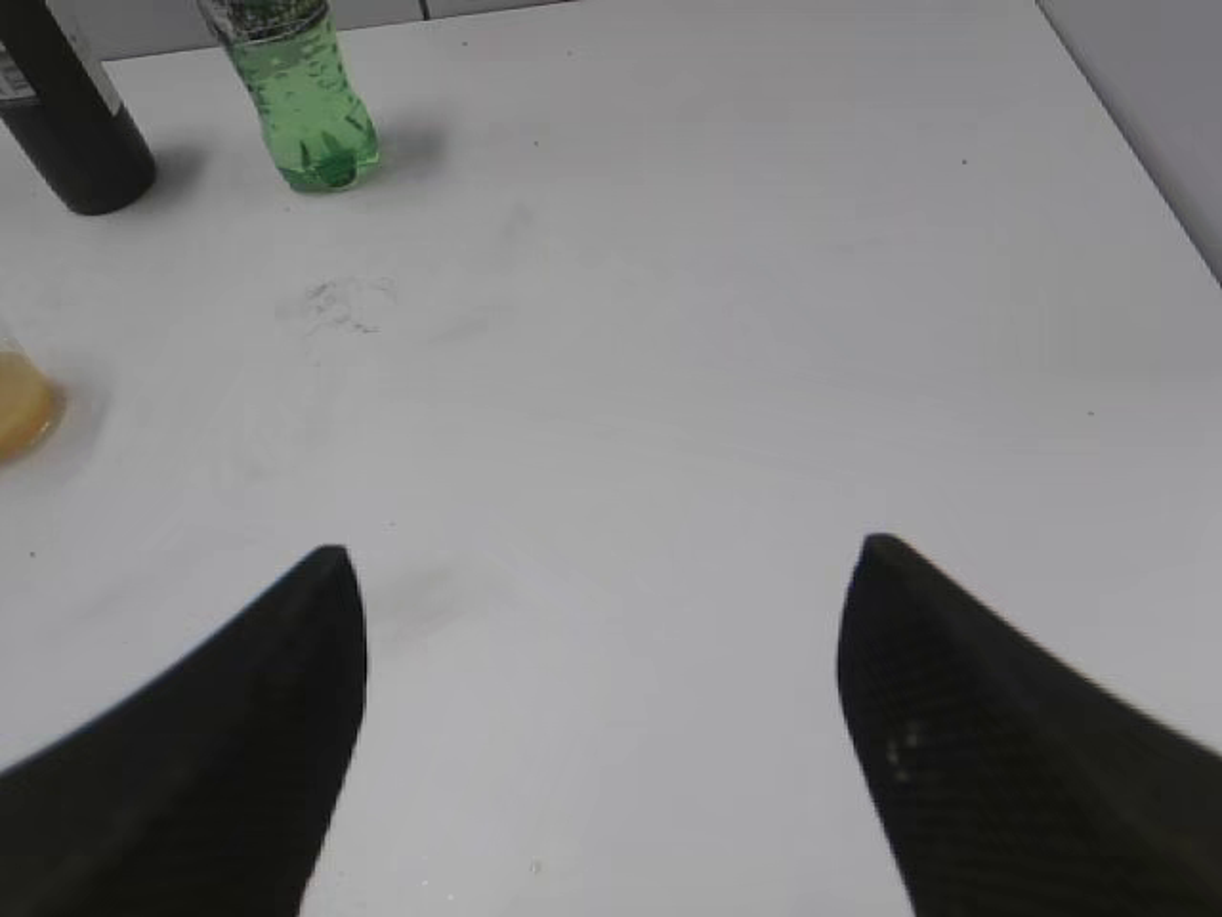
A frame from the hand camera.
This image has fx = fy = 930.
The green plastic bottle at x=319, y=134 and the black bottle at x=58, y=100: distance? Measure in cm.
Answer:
13.3
